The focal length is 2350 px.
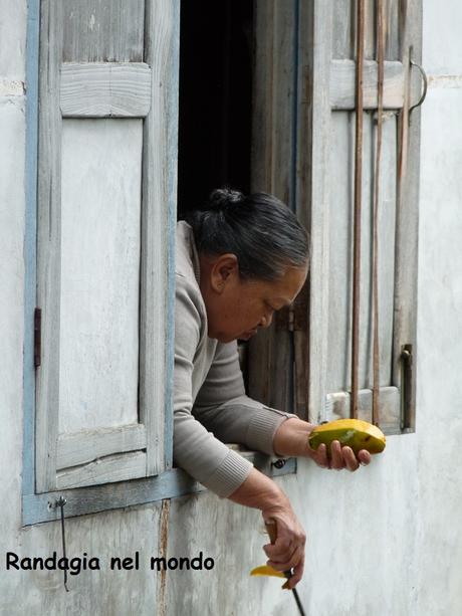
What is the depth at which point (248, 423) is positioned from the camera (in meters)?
7.49

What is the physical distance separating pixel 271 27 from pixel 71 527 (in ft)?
6.55

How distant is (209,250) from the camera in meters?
7.10

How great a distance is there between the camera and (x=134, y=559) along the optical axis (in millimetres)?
6911

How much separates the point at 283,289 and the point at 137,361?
0.56 metres

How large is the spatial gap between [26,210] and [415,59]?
2.47 meters

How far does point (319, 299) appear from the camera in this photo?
7.67 meters

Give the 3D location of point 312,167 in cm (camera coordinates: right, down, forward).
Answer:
(26, -45, 756)

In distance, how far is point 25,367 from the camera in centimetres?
613

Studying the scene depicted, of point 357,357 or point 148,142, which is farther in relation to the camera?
point 357,357

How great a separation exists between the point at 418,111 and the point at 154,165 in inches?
68.4

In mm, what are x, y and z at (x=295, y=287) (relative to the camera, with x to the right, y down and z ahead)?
(194, -60, 7046)

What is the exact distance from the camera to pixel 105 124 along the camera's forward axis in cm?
641

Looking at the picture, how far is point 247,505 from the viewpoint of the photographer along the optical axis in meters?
6.87

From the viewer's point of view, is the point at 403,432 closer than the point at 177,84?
No

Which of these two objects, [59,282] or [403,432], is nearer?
[59,282]

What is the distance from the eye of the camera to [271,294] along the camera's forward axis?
7.01 m

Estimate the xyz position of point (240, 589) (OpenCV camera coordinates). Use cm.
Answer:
(3, 90, 756)

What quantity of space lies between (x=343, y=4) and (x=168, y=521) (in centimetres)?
185

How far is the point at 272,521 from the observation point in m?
6.78

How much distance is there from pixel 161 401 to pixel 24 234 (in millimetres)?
914
